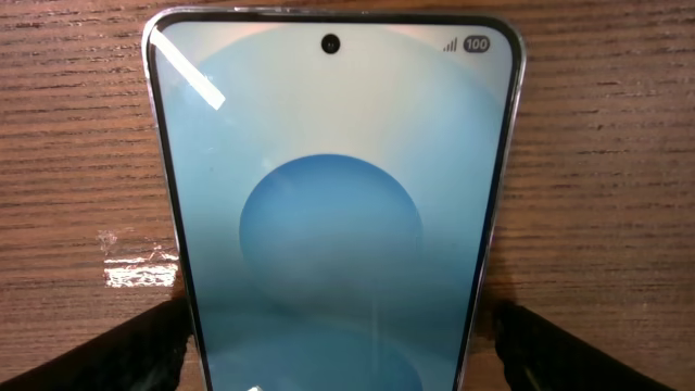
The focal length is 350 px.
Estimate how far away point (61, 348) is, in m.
0.10
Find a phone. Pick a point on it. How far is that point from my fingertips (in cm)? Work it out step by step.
Where the fingertips would meet: pixel (344, 321), depth ≈ 9.5 cm
Phone: pixel (333, 113), depth ≈ 6.9 cm
Ahead = object depth - fingertip depth = 6.9 - 9.5 = -2.6 cm
Right of the fingertips ≈ -0.2 cm
Down from the fingertips ≈ -5.0 cm
Distance = √(ahead² + right² + down²) = √((-2.6)² + (-0.2)² + (-5.0)²) = 5.6 cm
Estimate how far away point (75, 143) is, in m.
0.08
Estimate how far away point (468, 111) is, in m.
0.07
